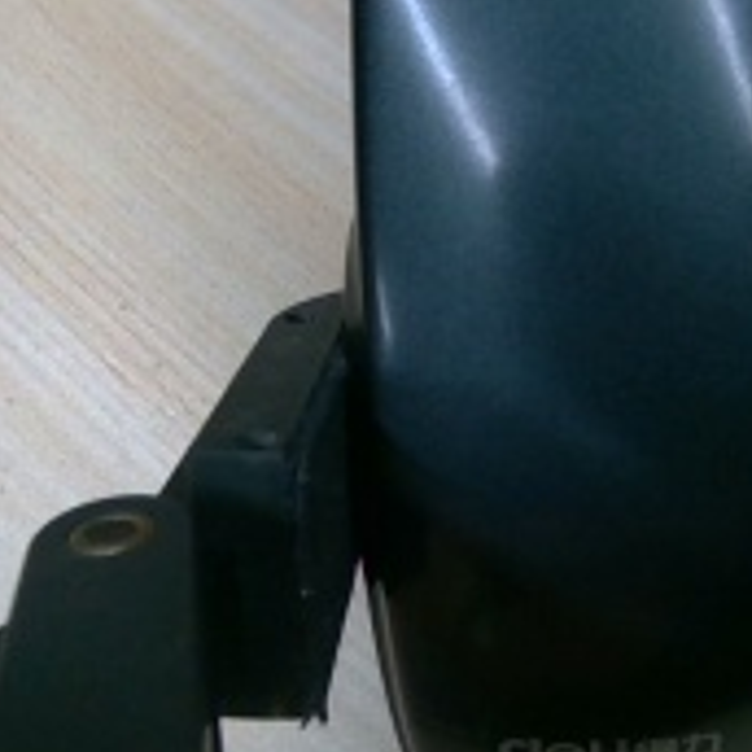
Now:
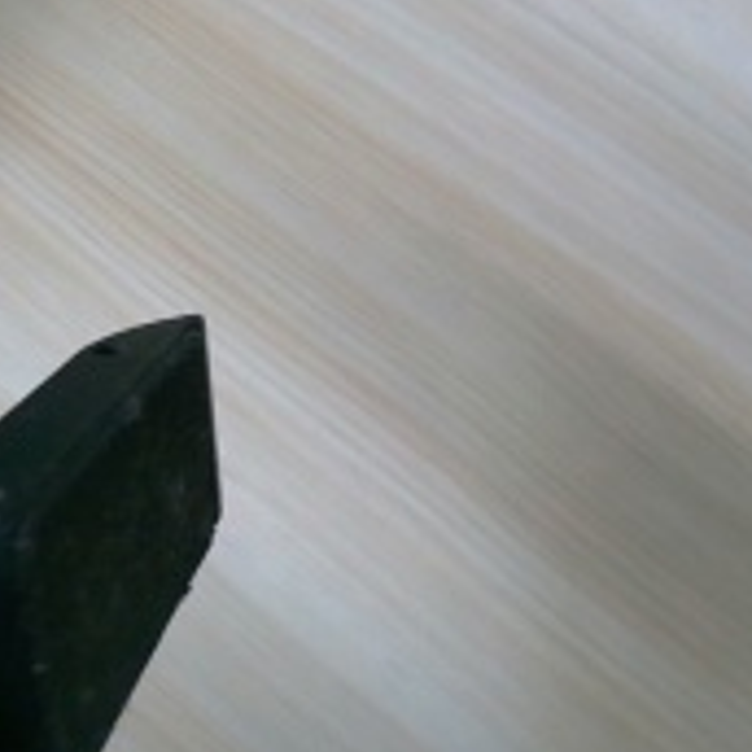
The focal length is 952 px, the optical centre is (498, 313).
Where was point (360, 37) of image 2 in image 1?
hidden
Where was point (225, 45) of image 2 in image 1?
hidden
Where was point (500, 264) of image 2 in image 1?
out of view
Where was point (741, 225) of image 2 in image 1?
out of view
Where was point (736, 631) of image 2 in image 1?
out of view
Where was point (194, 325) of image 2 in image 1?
on the gripper
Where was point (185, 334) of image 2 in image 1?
on the gripper
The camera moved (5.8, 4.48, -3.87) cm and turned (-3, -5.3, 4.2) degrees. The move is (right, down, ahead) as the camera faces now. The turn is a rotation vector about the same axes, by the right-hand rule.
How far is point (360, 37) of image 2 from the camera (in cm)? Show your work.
In image 1: hidden, so can't triangulate
Depth ≈ 17.9 cm
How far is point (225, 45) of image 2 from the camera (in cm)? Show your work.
In image 1: hidden, so can't triangulate
Depth ≈ 18.3 cm
